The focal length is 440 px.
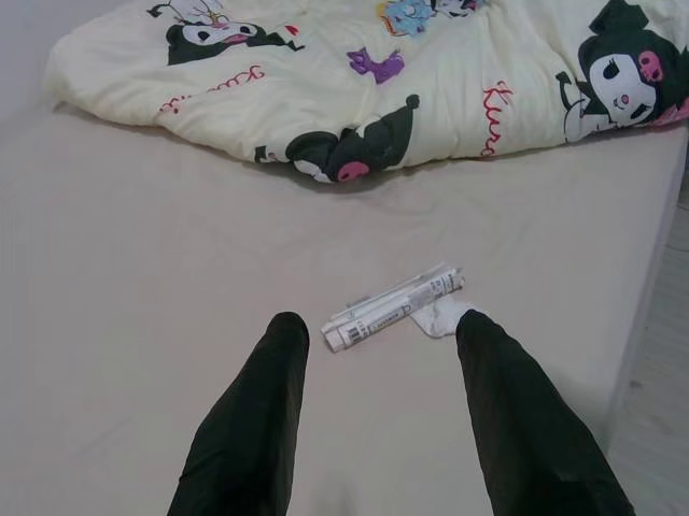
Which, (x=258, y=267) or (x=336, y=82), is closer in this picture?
(x=258, y=267)

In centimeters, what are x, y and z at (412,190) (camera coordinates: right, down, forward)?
(7.6, -7.7, 51.5)

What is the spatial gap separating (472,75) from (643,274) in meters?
0.290

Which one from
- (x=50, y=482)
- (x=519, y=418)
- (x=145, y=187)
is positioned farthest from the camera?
(x=145, y=187)

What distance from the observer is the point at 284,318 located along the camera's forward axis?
0.341 feet

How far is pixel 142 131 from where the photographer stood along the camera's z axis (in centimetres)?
61.5

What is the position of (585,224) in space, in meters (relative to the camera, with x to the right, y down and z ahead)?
(0.260, -0.035, 0.477)

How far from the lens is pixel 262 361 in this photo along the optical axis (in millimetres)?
82

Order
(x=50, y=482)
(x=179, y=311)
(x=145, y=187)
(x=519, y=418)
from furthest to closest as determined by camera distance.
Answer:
(x=145, y=187) → (x=179, y=311) → (x=50, y=482) → (x=519, y=418)

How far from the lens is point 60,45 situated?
0.637 metres

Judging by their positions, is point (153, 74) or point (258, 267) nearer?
point (258, 267)

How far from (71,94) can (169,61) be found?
0.148 meters

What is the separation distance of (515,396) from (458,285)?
1.179ft

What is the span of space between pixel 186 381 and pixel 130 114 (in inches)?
16.10

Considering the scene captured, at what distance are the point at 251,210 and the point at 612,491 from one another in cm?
47.8

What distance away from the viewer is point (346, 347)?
0.393 metres

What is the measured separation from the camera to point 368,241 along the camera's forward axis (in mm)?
470

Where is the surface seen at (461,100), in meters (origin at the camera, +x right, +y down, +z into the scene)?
(0.130, -0.179, 0.501)

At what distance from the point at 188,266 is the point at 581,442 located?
444 mm

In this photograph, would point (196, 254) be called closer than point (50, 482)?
No

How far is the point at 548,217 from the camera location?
1.586ft

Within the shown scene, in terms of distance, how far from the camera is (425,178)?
0.525m

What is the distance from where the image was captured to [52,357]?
40.0 cm
